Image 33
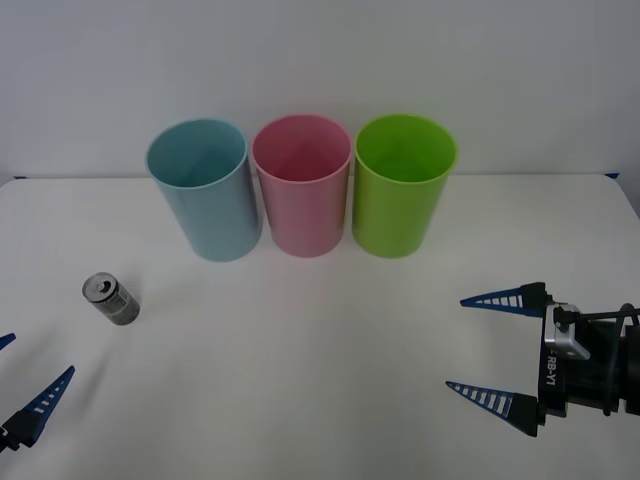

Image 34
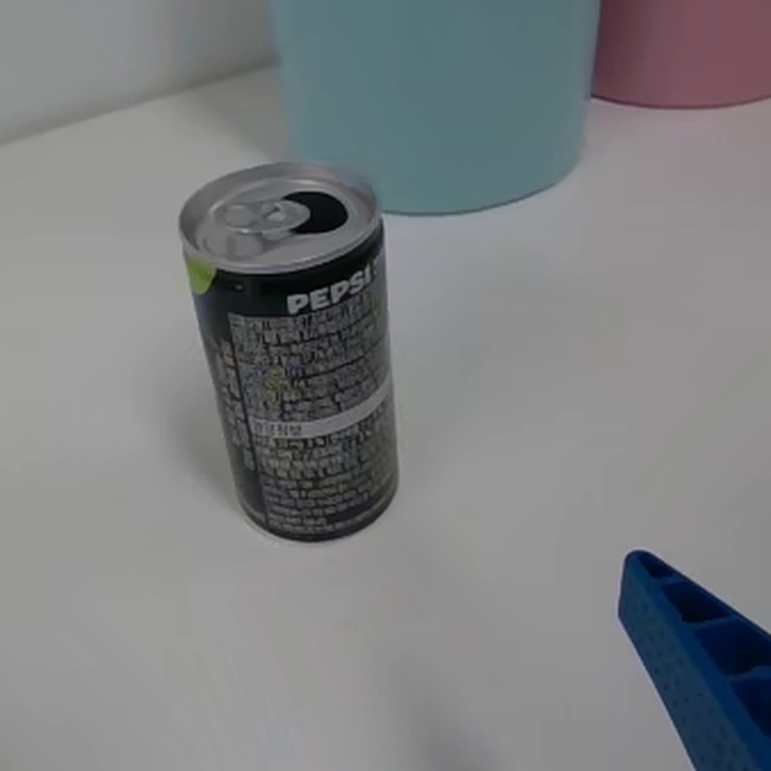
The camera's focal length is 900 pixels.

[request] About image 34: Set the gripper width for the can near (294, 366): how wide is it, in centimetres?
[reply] 5 cm.
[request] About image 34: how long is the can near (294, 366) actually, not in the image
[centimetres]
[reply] 11 cm.
